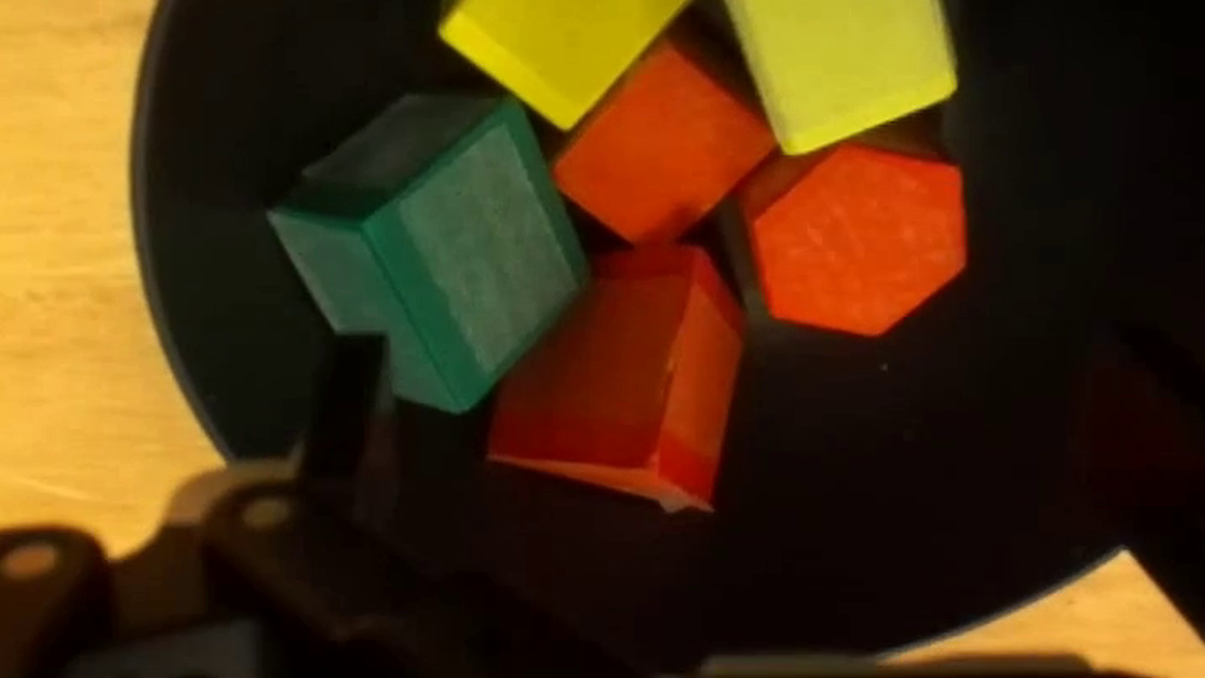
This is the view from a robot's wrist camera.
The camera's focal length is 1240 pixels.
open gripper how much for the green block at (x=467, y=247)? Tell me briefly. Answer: I'd say 44 mm.
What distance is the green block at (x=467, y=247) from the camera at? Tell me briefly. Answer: Estimated at 198 mm.
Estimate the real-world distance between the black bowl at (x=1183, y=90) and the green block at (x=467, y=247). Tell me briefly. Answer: ~114 mm
